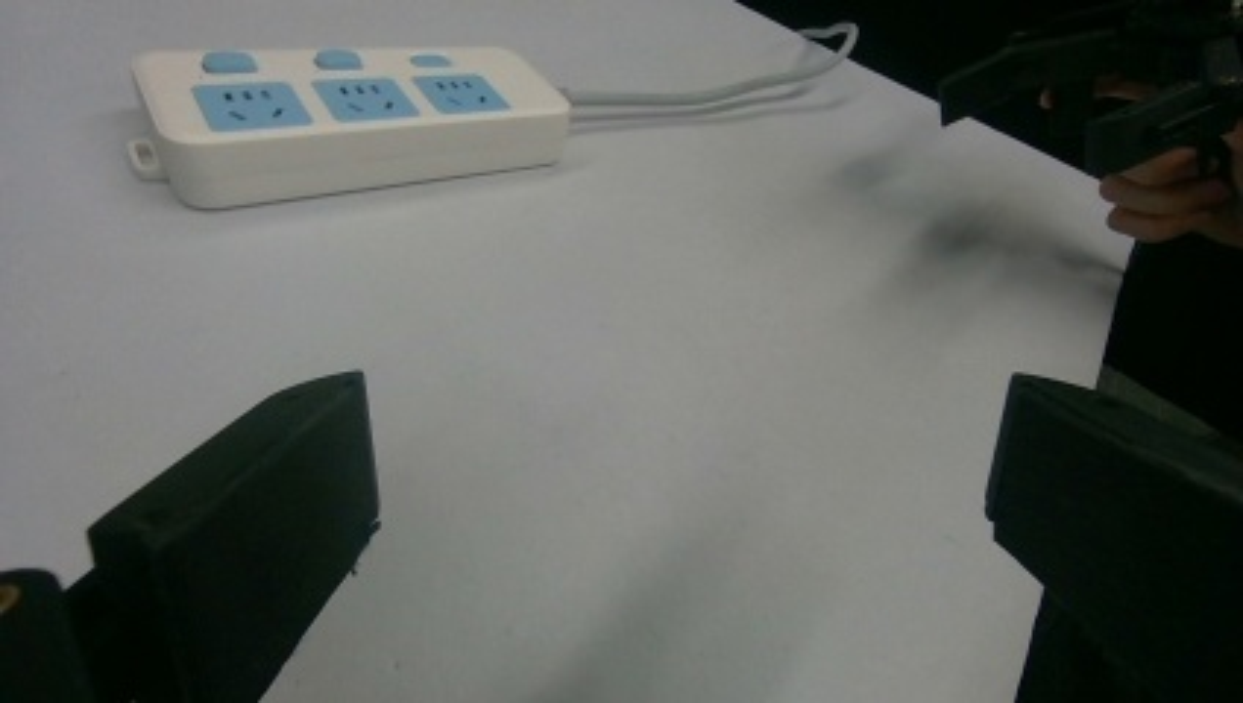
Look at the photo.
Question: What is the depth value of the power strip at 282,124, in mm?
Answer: ~232 millimetres

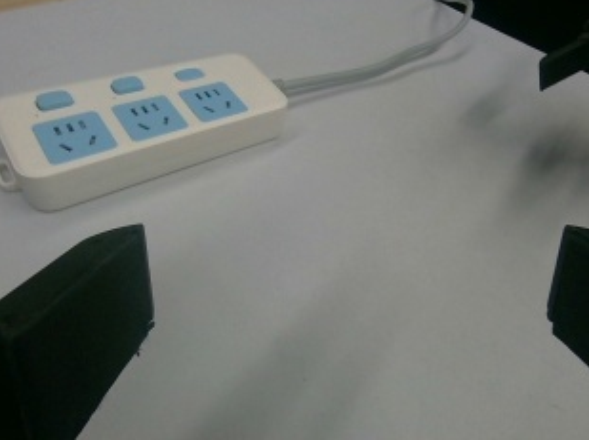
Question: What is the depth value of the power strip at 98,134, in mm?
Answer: ~227 millimetres

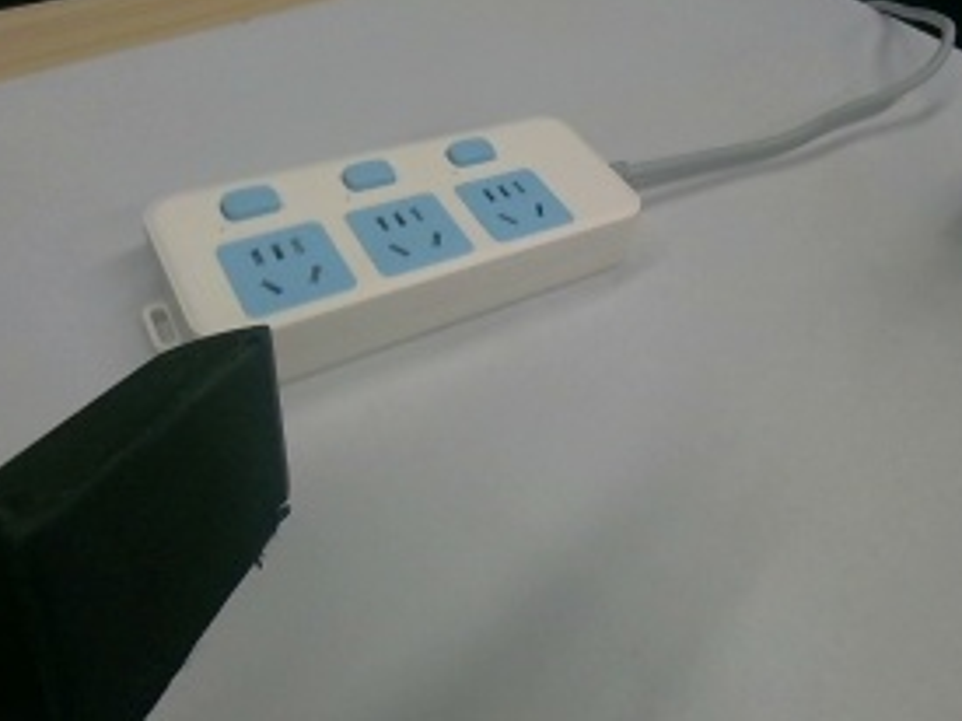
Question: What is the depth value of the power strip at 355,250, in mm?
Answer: ~249 millimetres

